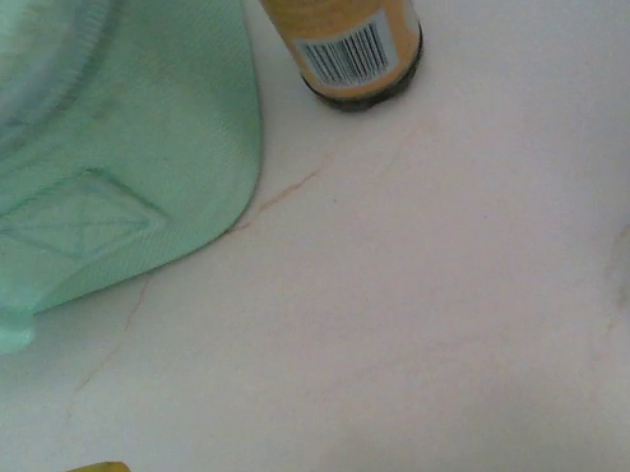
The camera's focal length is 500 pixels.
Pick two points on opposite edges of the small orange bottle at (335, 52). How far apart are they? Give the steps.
Actual span ≈ 4.5 cm
Endpoints: (288, 52), (421, 52)
Apparent span = 421 − 288 = 133 px
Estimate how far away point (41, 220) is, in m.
0.136
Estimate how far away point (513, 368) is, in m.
0.149
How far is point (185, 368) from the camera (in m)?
0.175
